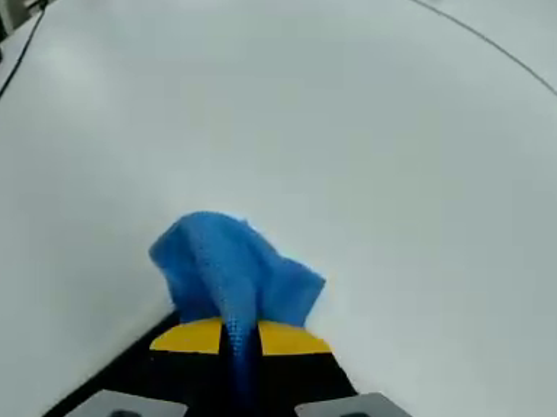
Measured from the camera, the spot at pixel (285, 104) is 19.0 centimetres away.
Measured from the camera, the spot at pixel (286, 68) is 20.4 centimetres away.
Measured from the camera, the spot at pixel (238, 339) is 9.8 centimetres away.
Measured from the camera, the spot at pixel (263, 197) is 16.3 centimetres away.
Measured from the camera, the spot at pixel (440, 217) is 15.6 centimetres away.
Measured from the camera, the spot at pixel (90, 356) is 12.6 centimetres away.
